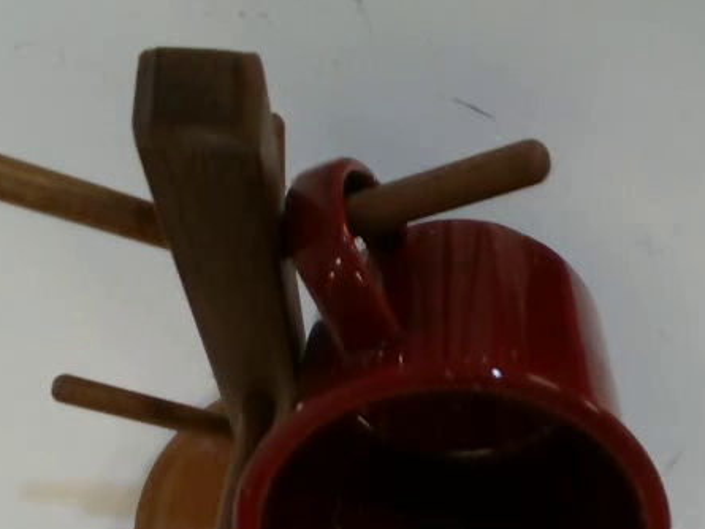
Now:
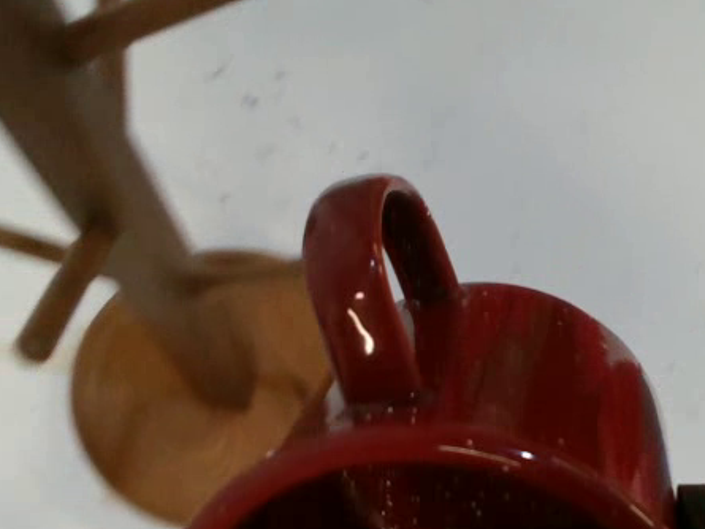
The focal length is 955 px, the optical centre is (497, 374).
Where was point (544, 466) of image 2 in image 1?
moved
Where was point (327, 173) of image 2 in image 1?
hidden
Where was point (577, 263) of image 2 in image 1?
[648, 394]
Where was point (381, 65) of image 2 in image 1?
hidden
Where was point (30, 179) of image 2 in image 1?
[85, 313]
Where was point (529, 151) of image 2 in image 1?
[594, 278]
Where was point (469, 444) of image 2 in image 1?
moved
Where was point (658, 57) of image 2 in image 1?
out of view
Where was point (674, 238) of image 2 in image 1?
out of view
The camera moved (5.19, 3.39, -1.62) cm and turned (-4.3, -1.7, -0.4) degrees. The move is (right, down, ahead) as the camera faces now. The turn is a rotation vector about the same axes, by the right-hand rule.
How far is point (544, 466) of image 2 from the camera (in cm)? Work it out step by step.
Match in image 1: it moved, so can't triangulate
Estimated depth ≈ 12.3 cm
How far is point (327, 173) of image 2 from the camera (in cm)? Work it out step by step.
Match in image 1: hidden, so can't triangulate
Estimated depth ≈ 53.4 cm
